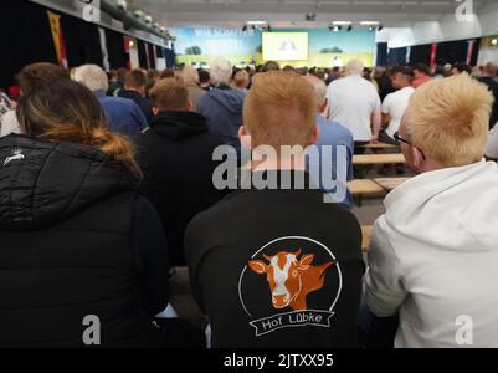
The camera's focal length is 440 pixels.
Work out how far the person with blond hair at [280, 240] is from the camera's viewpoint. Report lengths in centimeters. 106.3 centimeters
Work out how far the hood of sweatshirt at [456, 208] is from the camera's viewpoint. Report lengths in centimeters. 111.8 centimeters
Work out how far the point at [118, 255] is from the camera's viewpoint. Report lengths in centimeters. 117.7 centimeters
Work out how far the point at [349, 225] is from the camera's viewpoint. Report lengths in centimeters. 112.3 centimeters
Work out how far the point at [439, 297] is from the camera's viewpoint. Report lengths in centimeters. 109.8 centimeters
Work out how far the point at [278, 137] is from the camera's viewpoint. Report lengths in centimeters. 117.9 centimeters
